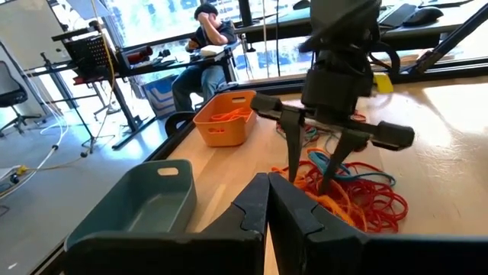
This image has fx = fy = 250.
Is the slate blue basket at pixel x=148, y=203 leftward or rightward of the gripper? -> Left for the slate blue basket at pixel x=148, y=203.
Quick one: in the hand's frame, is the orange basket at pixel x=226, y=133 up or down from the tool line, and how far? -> You'd move 3.6 inches down.
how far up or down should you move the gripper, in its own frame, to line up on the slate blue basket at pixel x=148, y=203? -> Around 6.3 inches down, I think.
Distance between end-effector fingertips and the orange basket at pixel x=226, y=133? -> The gap is 14.0 inches.
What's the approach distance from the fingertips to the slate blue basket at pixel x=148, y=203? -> I'd say 8.5 inches.
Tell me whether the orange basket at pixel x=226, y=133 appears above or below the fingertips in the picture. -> In the picture, the orange basket at pixel x=226, y=133 is above the fingertips.
